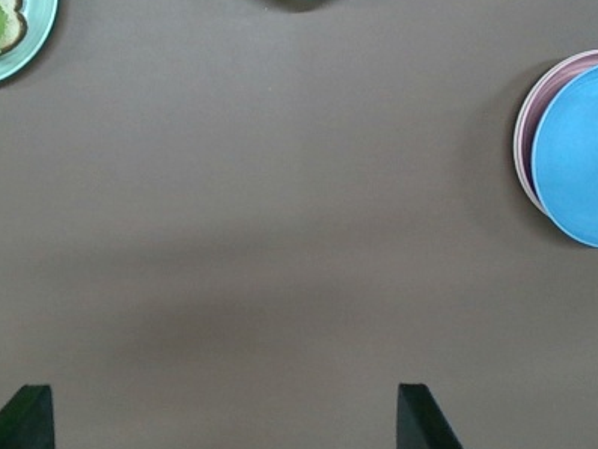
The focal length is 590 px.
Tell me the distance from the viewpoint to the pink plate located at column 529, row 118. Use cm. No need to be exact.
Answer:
63 cm
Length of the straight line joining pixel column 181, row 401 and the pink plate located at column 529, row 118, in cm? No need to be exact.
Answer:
49 cm
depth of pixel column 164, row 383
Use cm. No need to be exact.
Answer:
65 cm
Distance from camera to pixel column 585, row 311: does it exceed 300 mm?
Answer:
yes
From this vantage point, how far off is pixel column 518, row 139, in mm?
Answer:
634 mm
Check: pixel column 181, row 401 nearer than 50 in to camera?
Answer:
yes
